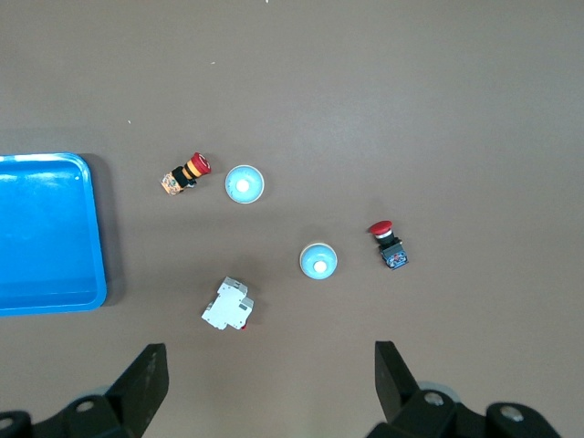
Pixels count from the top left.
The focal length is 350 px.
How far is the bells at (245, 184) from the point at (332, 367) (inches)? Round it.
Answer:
15 in
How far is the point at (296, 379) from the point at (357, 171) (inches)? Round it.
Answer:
16 in
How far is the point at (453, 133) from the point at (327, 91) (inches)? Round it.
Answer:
9 in
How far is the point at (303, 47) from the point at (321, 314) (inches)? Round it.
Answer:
18 in
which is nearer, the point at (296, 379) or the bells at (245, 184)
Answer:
the bells at (245, 184)
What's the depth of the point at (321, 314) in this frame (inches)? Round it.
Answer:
25 in
